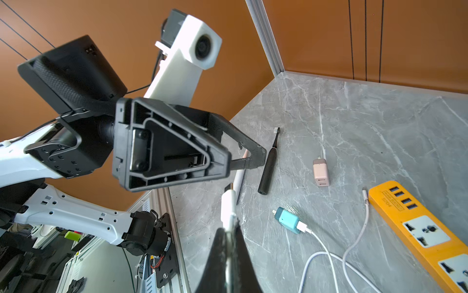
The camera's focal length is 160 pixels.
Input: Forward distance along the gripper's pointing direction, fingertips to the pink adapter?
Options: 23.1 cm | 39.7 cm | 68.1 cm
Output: 23.1 cm
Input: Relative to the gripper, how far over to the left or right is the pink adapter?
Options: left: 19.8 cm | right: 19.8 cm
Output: right: 19.8 cm
